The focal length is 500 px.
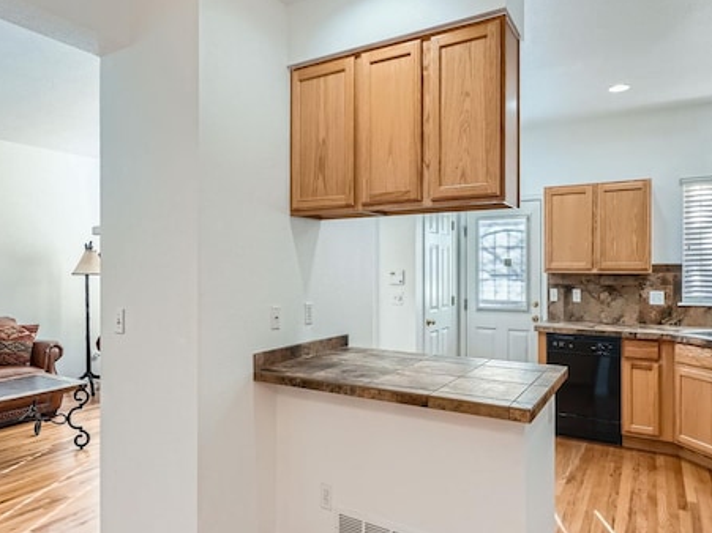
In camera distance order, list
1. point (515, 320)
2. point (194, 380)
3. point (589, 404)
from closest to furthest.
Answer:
point (194, 380) → point (589, 404) → point (515, 320)

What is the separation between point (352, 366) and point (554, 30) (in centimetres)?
231

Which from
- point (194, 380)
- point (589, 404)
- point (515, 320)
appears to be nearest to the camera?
point (194, 380)

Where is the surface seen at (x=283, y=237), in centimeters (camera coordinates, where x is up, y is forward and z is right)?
(15, 259, -38)

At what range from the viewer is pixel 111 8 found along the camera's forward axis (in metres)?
2.25

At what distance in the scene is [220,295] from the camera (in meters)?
2.20

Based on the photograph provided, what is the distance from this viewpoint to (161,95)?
7.28 feet

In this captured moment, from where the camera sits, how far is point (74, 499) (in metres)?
3.06

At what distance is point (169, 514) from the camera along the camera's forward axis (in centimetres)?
217

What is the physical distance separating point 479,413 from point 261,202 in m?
1.38

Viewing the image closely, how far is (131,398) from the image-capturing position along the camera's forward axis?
231 cm

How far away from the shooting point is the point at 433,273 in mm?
4840

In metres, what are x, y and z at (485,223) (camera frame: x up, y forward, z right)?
(0.47, 5.46, 1.39)

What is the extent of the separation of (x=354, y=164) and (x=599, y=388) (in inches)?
116

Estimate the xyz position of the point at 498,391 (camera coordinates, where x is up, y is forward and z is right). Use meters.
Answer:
(-0.50, 2.00, 0.56)

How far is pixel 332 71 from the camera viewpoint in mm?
2503

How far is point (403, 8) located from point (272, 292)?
4.80ft

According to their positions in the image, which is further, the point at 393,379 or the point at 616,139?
the point at 616,139

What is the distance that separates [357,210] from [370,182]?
0.16 meters

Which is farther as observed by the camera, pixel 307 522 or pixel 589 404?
pixel 589 404

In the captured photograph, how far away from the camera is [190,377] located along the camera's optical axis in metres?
2.10

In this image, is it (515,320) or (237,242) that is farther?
(515,320)

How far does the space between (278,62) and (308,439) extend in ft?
6.23
